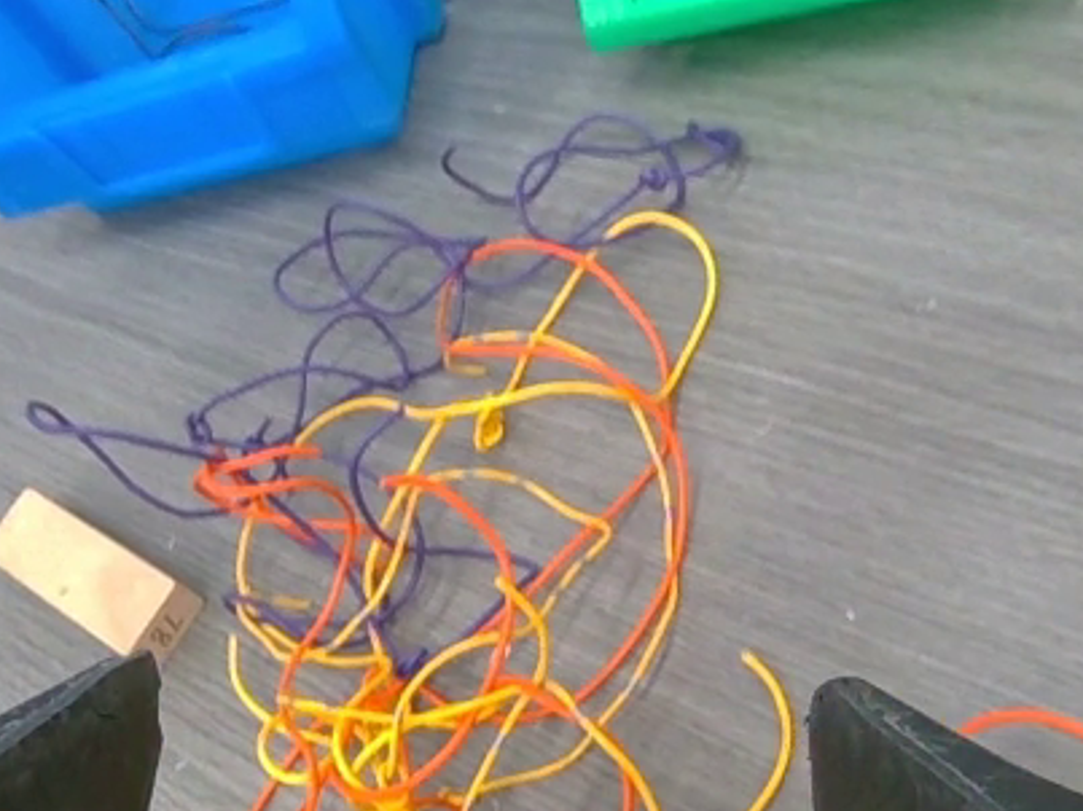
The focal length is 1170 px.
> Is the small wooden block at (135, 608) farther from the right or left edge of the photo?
right
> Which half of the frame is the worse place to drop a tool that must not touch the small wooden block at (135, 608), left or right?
left
